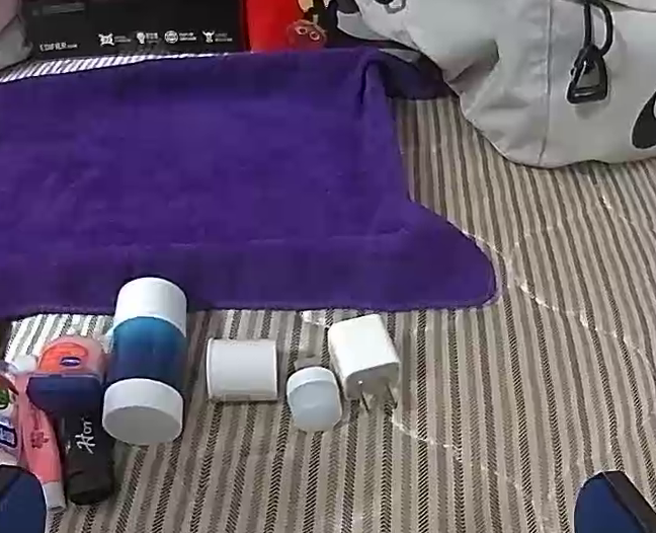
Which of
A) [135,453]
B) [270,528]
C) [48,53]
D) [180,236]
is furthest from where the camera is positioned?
[48,53]

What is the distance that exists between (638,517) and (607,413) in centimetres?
21.3

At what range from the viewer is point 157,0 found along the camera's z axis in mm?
492

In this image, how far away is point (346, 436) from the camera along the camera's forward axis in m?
0.27

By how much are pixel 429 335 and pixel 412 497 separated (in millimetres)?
89

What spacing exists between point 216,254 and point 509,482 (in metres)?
0.18

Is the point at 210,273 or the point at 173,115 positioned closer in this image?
the point at 210,273

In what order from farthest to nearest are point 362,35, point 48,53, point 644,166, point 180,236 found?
1. point 48,53
2. point 362,35
3. point 644,166
4. point 180,236

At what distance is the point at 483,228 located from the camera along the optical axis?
370 millimetres

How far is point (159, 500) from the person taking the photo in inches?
9.85

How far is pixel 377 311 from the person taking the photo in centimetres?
32.3

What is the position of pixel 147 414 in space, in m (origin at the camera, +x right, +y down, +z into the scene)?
(-0.077, 0.063, 0.252)

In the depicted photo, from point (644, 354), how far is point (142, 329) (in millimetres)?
258

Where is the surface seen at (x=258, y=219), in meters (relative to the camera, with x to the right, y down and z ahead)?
(-0.041, -0.028, 0.369)

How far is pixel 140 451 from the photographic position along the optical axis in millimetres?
267

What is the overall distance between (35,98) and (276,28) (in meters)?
0.20

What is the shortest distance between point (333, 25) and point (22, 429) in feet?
1.25

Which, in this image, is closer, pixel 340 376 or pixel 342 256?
pixel 340 376

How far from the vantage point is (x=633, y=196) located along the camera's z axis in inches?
15.51

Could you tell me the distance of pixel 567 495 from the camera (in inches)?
9.90

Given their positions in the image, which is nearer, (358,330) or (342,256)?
(358,330)

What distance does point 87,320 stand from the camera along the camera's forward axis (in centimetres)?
32.0

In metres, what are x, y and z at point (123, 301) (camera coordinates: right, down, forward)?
(-0.099, 0.016, 0.290)
